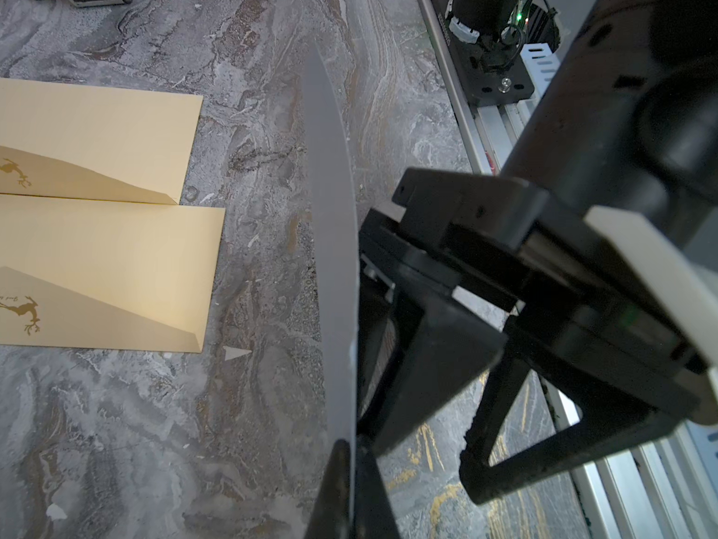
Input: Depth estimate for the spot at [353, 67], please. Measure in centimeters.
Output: 31.8
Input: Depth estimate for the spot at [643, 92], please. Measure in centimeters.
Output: 8.2
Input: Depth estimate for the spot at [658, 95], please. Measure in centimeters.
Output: 8.0
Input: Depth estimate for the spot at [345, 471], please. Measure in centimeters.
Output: 7.8
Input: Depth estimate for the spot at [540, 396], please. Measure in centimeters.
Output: 23.0
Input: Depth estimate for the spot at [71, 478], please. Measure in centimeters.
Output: 19.2
